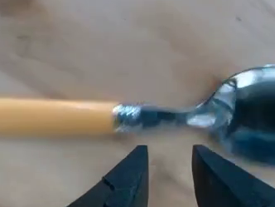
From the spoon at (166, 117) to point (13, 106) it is 6.9 centimetres.
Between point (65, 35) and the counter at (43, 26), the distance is 1.0 centimetres.
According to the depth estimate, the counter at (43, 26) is 11.3 centimetres from the camera.
